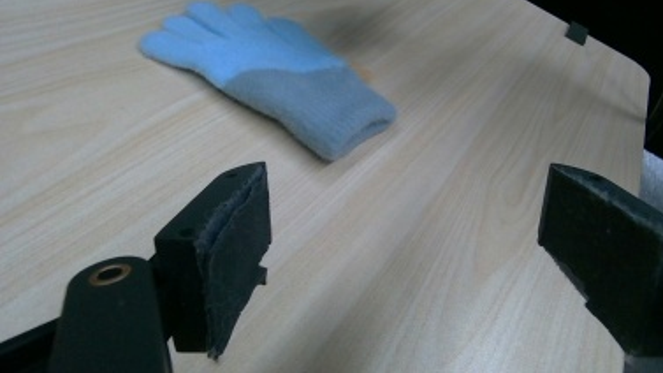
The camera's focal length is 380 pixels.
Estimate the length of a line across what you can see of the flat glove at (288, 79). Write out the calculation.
True size: about 13.0 cm
Opposite edges: (181, 16), (377, 131)
Apparent size = sqrt((377 - 181)^2 + (131 - 16)^2) = 227 px
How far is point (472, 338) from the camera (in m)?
0.148
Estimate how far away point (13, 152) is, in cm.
14.4
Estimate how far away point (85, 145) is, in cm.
15.4
